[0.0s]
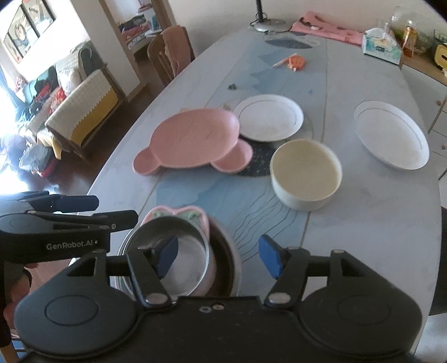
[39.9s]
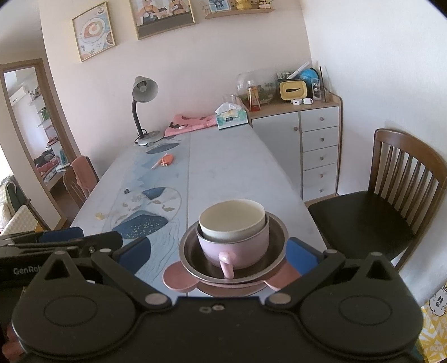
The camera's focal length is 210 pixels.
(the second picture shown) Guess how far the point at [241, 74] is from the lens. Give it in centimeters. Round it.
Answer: Around 124 centimeters
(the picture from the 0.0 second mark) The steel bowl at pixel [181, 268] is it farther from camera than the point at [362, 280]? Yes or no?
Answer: Yes
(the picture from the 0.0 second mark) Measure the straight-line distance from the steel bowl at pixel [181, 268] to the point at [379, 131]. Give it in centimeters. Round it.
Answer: Around 50 centimeters
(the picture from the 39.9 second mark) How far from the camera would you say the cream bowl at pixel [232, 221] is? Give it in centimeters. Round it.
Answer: Around 34 centimeters
